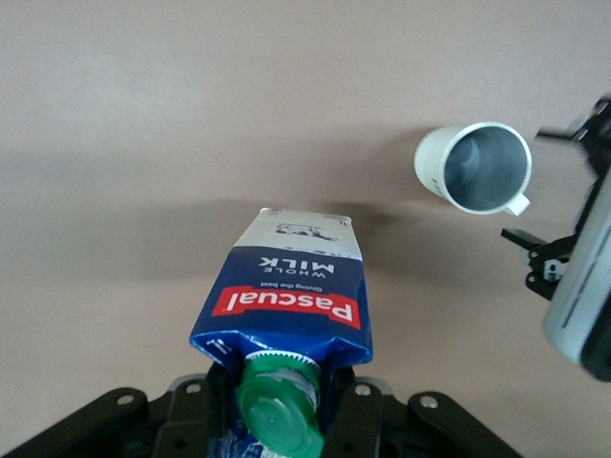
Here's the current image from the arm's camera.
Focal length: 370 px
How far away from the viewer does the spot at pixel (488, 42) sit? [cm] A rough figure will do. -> Somewhere near 39 cm.
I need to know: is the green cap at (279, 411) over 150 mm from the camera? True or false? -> False
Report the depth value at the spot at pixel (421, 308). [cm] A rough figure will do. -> I'd say 47 cm.
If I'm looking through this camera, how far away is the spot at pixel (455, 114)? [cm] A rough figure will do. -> 41 cm.
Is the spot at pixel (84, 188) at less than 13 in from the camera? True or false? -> False
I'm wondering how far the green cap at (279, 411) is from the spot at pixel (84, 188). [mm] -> 413 mm or so.
